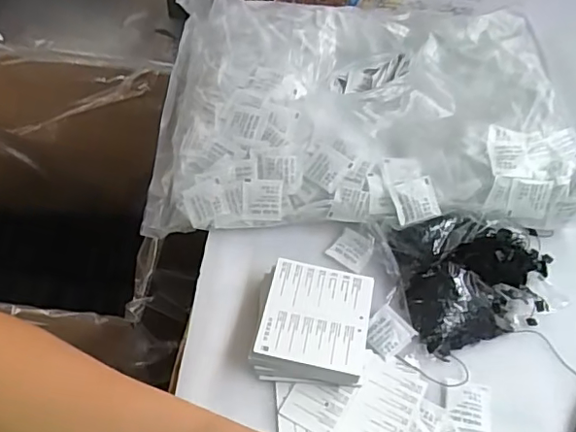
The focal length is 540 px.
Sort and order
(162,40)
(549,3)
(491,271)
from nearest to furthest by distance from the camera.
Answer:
(491,271) → (549,3) → (162,40)

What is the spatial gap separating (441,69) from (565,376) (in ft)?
1.248

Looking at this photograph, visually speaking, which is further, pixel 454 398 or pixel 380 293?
pixel 380 293

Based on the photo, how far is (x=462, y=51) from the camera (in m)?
0.708

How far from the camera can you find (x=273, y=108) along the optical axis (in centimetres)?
57.6

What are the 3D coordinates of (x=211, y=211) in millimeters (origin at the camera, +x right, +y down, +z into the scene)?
(-78, -4, 547)

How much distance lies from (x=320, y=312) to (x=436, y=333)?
11.1 centimetres

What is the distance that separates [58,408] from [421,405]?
0.972 feet

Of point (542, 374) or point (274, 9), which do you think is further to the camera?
point (274, 9)

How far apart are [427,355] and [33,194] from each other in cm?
91.7

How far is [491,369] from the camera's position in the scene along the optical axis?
1.588 feet

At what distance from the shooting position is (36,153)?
104.4 centimetres

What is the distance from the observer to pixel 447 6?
3.145ft

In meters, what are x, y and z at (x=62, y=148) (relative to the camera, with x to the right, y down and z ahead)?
(-0.420, -0.125, 1.013)

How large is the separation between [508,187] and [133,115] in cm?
67.7

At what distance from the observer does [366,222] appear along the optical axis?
0.550m

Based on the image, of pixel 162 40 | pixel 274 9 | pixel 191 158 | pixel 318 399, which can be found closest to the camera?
pixel 318 399

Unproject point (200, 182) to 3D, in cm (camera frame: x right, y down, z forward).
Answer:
(-9.0, -3.4, 55.7)

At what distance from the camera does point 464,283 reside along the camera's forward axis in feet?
1.628

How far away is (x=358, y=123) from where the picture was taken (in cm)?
57.6

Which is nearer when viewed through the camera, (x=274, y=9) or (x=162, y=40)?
(x=274, y=9)

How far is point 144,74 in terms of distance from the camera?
38.06 inches

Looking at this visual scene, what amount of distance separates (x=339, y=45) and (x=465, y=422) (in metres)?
0.465
